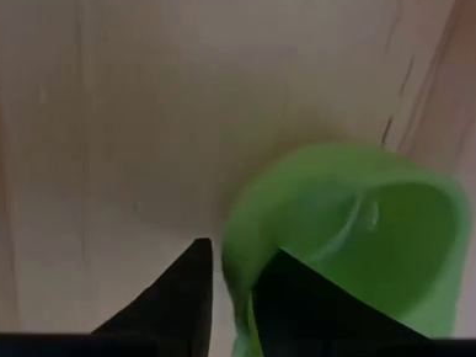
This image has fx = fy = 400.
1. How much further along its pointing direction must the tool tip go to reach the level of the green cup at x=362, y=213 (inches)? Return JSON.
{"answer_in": 0.4}
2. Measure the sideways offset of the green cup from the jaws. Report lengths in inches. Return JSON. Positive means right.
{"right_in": 1.4}
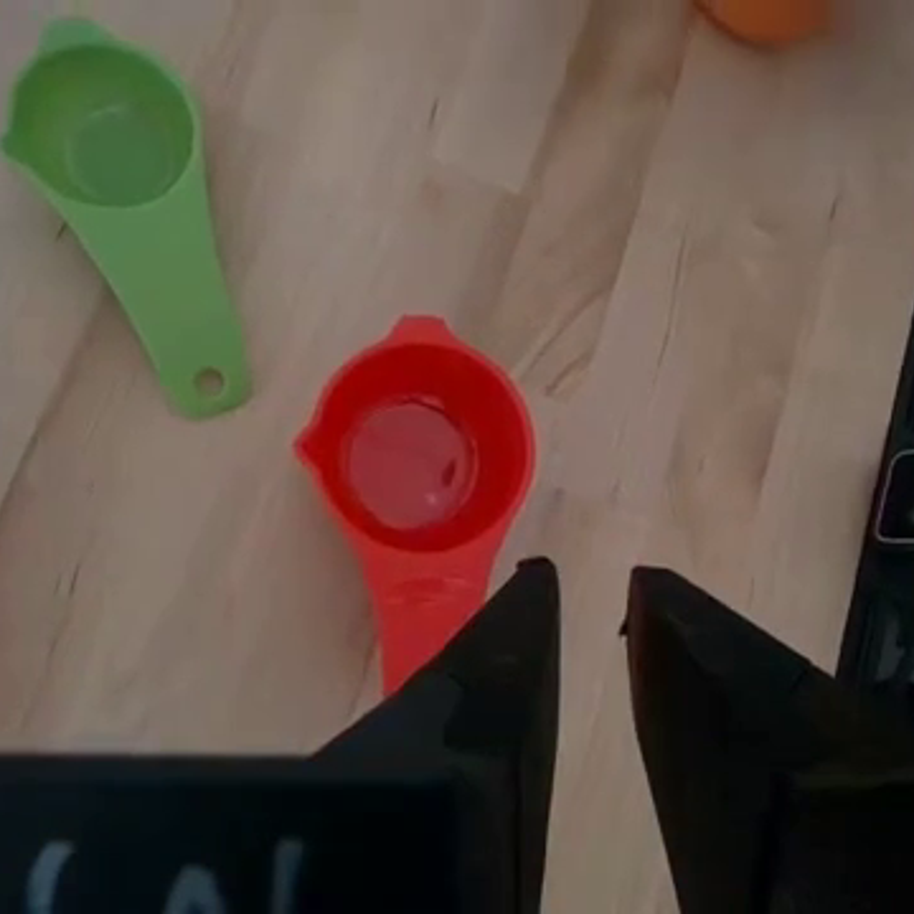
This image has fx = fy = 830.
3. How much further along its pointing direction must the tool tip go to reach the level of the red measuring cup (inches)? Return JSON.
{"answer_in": 8.1}
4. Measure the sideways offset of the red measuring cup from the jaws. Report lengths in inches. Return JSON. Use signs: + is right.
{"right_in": -2.2}
